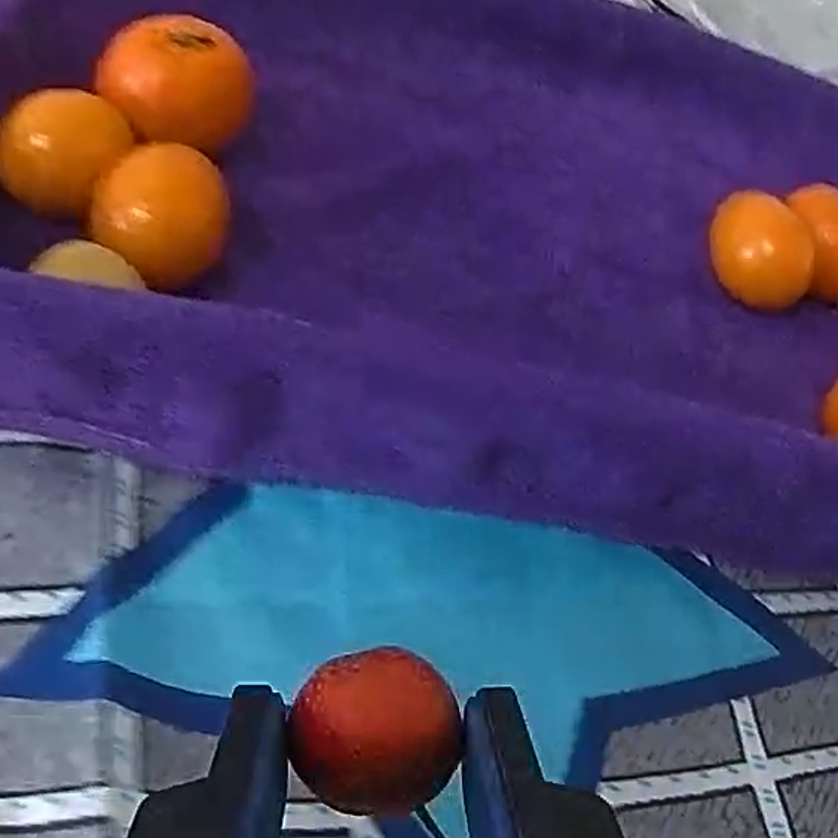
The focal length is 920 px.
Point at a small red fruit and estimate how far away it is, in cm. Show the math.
Location: (373, 721)
Opposite edges: (374, 648), (374, 814)
Size in the image = 814 - 648 = 166 px
Actual size ~ 2.1 cm
Depth = focal length * actual size / size in the image = 920 * 2.1 / 166 = 11.6 cm
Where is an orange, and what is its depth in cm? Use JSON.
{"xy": [183, 83], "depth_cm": 21.0}
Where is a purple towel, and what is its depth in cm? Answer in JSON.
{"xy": [464, 299], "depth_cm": 22.5}
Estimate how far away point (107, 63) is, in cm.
21.1
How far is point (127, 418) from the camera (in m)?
0.17
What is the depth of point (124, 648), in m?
0.16
